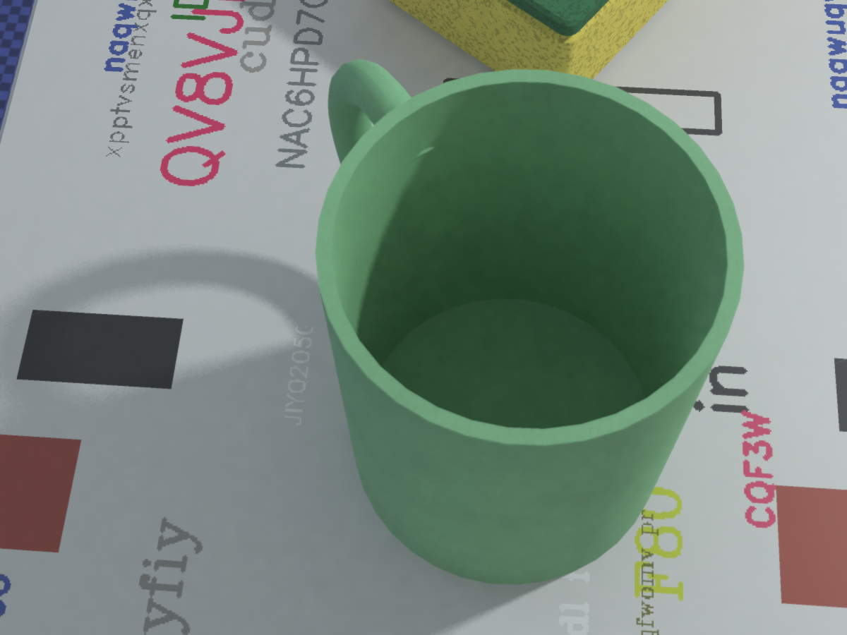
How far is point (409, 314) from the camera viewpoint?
1.052 feet

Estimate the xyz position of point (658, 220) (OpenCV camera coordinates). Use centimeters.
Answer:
(5.0, -2.1, 26.5)

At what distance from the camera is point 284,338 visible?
1.099 ft

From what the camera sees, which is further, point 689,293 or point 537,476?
point 689,293

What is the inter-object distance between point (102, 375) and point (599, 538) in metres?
0.138

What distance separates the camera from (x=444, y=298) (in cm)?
32.6

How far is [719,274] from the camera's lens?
0.236 meters

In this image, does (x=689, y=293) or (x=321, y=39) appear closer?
(x=689, y=293)

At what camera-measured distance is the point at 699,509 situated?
1.025 feet

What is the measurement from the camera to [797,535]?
309 millimetres

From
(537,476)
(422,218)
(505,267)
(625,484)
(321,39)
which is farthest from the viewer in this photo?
(321,39)

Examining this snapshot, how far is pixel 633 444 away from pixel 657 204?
0.059 m

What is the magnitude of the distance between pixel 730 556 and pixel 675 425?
0.082 m

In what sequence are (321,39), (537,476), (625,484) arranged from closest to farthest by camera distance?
(537,476) → (625,484) → (321,39)

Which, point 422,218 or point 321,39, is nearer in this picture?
point 422,218

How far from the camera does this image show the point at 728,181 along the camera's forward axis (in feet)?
1.159

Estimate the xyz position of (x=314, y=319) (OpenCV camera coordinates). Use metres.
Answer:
(-0.029, 0.000, 0.337)

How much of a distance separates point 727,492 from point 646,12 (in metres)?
0.145

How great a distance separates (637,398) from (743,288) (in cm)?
4.6

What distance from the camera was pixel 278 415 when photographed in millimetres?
326

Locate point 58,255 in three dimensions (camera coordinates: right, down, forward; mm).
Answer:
(-101, -17, 347)

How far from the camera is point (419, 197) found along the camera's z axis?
0.899ft

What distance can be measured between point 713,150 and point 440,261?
3.95 inches
